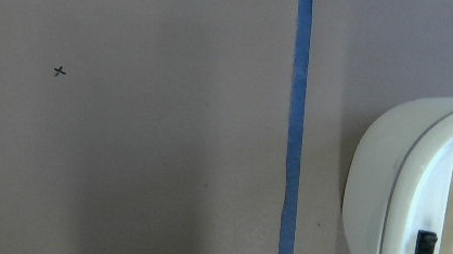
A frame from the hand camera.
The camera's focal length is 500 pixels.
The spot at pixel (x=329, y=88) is 0.000 m above the table.
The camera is 0.346 m above the table.
